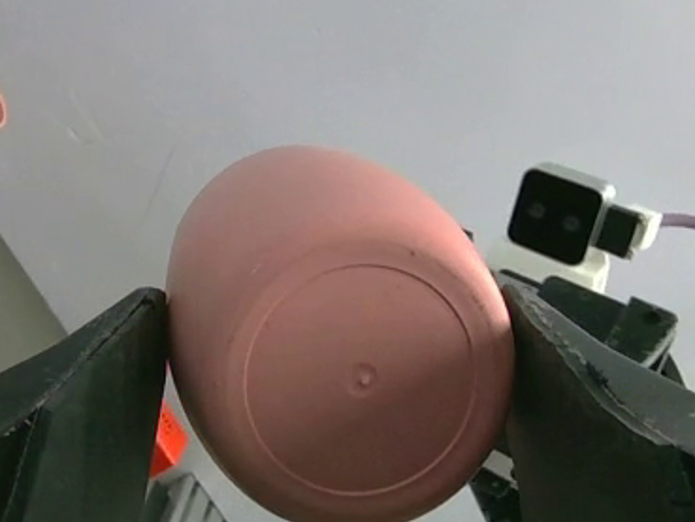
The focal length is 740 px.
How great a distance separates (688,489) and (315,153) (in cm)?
9.1

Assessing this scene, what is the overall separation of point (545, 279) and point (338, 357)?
258 mm

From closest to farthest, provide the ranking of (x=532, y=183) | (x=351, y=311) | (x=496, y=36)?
(x=351, y=311)
(x=532, y=183)
(x=496, y=36)

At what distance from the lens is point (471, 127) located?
758mm

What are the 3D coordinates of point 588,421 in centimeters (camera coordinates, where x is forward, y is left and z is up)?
(9.2, -2.9, -1.9)

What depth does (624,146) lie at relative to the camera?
0.76 m

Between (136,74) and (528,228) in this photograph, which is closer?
(528,228)

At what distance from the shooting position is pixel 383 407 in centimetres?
11.9

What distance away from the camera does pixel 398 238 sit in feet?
0.38

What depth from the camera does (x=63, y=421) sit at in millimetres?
90

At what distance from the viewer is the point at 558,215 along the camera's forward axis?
36.8 cm

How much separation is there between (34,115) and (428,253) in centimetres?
73.6

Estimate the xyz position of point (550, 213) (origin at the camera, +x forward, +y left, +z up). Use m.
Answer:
(0.370, -0.101, 0.024)

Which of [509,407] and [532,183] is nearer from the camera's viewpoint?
[509,407]

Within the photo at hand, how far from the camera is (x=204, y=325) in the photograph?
11.9 centimetres

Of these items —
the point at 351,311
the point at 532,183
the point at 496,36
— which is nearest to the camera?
the point at 351,311

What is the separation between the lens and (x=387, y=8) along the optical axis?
28.68 inches

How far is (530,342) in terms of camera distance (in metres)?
0.12

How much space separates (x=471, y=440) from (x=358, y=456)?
0.061ft

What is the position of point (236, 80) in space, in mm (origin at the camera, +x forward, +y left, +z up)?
(745, 115, 187)

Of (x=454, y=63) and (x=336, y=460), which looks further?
(x=454, y=63)

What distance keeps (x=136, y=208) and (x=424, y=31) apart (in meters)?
0.35

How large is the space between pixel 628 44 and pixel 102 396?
2.453 ft
